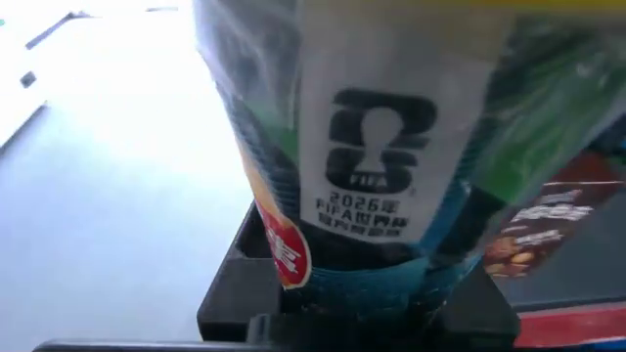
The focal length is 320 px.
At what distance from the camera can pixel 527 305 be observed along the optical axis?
1.024ft

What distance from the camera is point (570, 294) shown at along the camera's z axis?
324 mm

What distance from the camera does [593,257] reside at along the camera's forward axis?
1.180 ft

